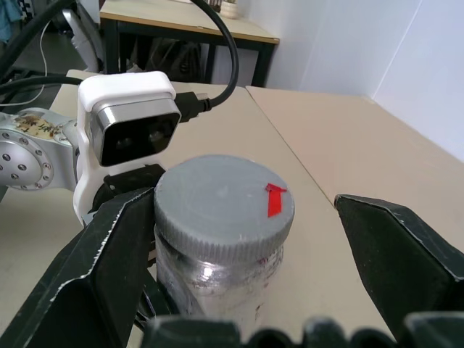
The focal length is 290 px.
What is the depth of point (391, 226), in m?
0.072
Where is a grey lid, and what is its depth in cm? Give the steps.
Location: (212, 199)
Opposite edges: (155, 209), (293, 209)
Size in the image = 293 - 155 = 138 px
Actual size ≈ 4.4 cm
Distance = focal length · actual size / size in the image = 290 · 4.4 / 138 = 9.2 cm
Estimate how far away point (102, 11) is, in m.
1.122
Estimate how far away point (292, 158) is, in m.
0.499
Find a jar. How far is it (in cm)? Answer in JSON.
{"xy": [220, 241], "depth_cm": 8.1}
